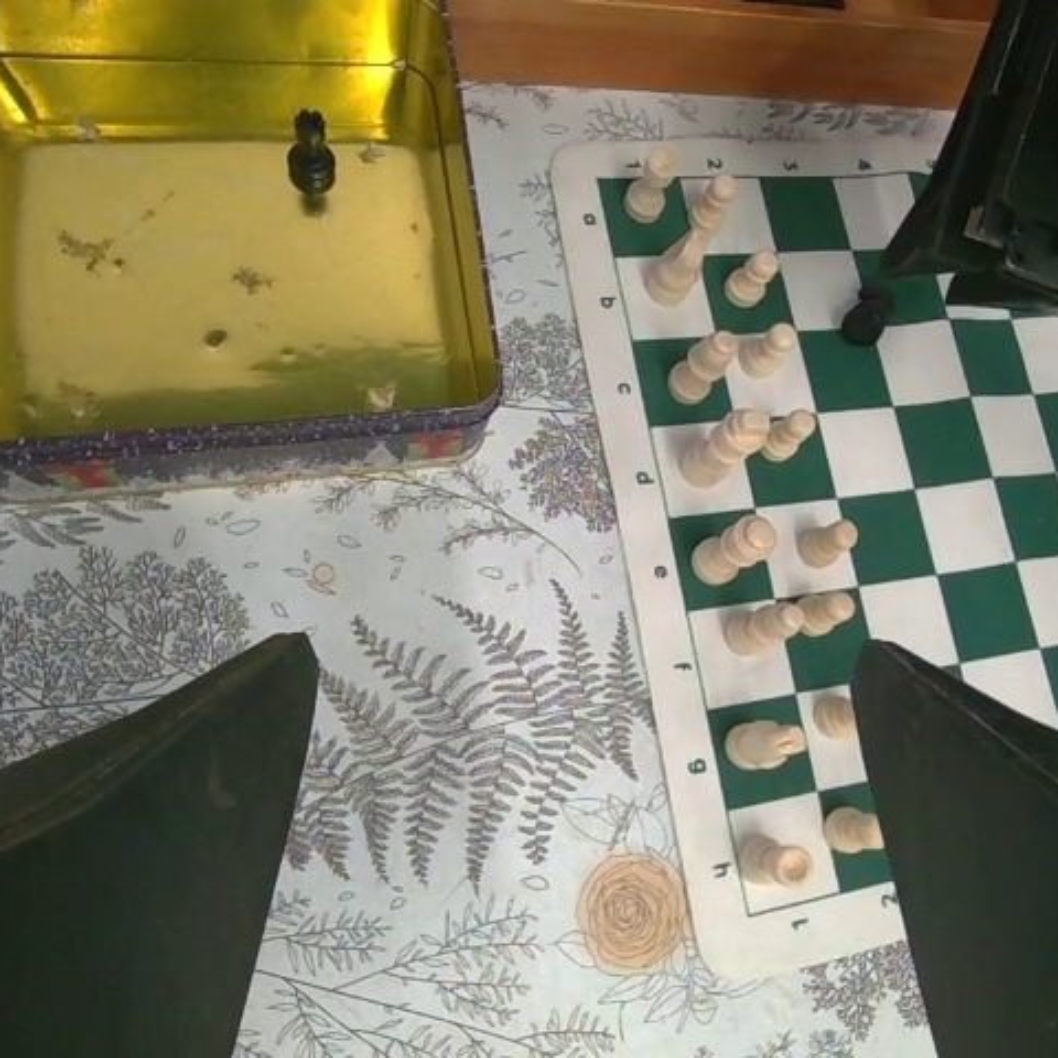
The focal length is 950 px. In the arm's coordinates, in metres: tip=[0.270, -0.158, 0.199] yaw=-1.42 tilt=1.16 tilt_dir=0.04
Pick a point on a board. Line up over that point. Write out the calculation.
Board: at (1008, 571)
Going straight down, the gripper lands at: (456, 739)
Offset right in the picture ~ 0.227 m
Offset up in the picture ~ 0.074 m
Picture right, in the arm's axes = (cos(yaw), sin(yaw)) = (cos(-1.42), sin(-1.42)) = (0.150, -0.989)
Picture up, in the arm's axes = (-sin(yaw), cos(yaw)) = (0.989, 0.150)
Move = offset right * picture right + offset up * picture up = 0.227 * (0.150, -0.989) + 0.074 * (0.989, 0.150) = (0.107, -0.213) m
Goal = tip + move = (0.270, -0.158) + (0.107, -0.213) = (0.377, -0.371) m
Length of the move = sqrt(0.107**2 + (-0.213)**2) = 0.238 m
Lined up already (within 0.02 m)? 0.238 >= 0.02, so no
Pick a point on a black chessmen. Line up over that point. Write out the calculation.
Black chessmen: at (867, 318)
Going straight down, the gripper lands at: (456, 739)
Offset right in the picture ~ 0.161 m
Offset up in the picture ~ 0.177 m
Picture right, in the arm's axes = (cos(yaw), sin(yaw)) = (cos(-1.42), sin(-1.42)) = (0.150, -0.989)
Picture up, in the arm's axes = (-sin(yaw), cos(yaw)) = (0.989, 0.150)
Move = offset right * picture right + offset up * picture up = 0.161 * (0.150, -0.989) + 0.177 * (0.989, 0.150) = (0.199, -0.133) m
Goal = tip + move = (0.270, -0.158) + (0.199, -0.133) = (0.469, -0.291) m
Length of the move = sqrt(0.199**2 + (-0.133)**2) = 0.239 m
Lined up already (within 0.02 m)? 0.239 >= 0.02, so no
